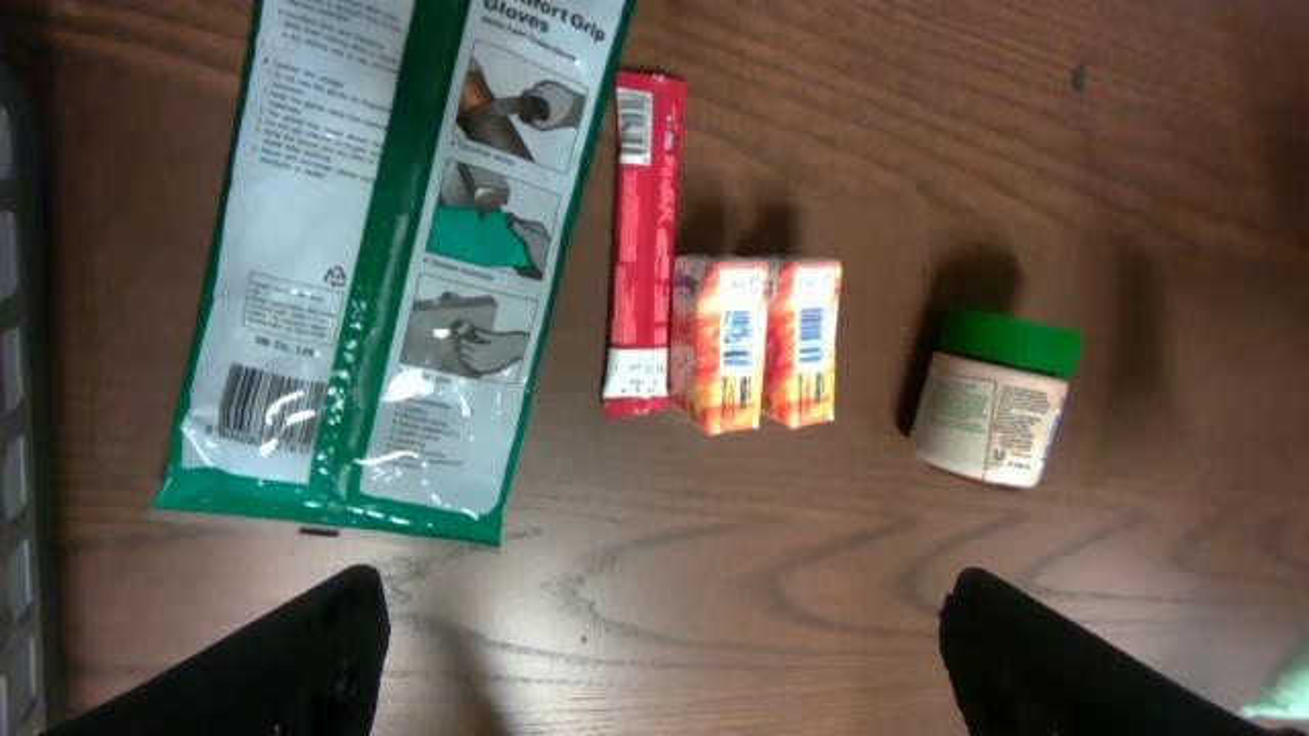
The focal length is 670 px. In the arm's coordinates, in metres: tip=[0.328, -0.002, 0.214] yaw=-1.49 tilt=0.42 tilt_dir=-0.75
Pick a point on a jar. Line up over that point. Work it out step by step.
Jar: pixel (1003, 369)
Going straight down, the gripper lands at: (507, 364)
Gap right in the image ≈ 0.232 m
Gap up in the image ≈ -0.005 m
Image right, in the arm's axes = (cos(yaw), sin(yaw)) = (cos(-1.49), sin(-1.49)) = (0.081, -0.997)
Image up, in the arm's axes = (-sin(yaw), cos(yaw)) = (0.997, 0.081)
Move = gap right * image right + gap up * image up = 0.232 * (0.081, -0.997) + (-0.005) * (0.997, 0.081) = (0.014, -0.232) m
New position = tip + move = (0.328, -0.002) + (0.014, -0.232) = (0.342, -0.234) m
Distance to move = sqrt(0.014^2 + (-0.232)^2) = 0.232 m
Lined up to begin with (within 0.02 m)? 0.232 >= 0.02, so no
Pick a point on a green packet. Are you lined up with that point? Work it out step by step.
Green packet: pixel (420, 113)
Going straight down, the gripper lands at: (507, 364)
Gap right in the image ≈ -0.031 m
Gap up in the image ≈ 0.103 m
Image right, in the arm's axes = (cos(yaw), sin(yaw)) = (cos(-1.49), sin(-1.49)) = (0.081, -0.997)
Image up, in the arm's axes = (-sin(yaw), cos(yaw)) = (0.997, 0.081)
Move = gap right * image right + gap up * image up = -0.031 * (0.081, -0.997) + 0.103 * (0.997, 0.081) = (0.100, 0.039) m
New position = tip + move = (0.328, -0.002) + (0.100, 0.039) = (0.428, 0.037) m
Distance to move = sqrt(0.100^2 + 0.039^2) = 0.107 m
Lined up (within 0.02 m)? 0.107 >= 0.02, so no
